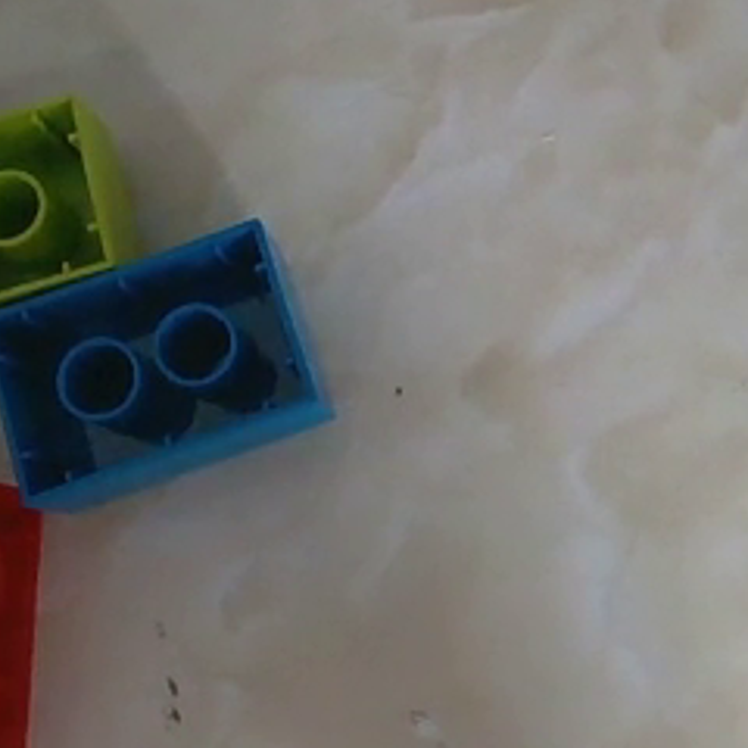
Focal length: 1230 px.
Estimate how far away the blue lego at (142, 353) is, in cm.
19.1
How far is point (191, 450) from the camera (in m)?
0.187
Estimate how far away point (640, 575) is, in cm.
20.4
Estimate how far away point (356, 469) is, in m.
0.209
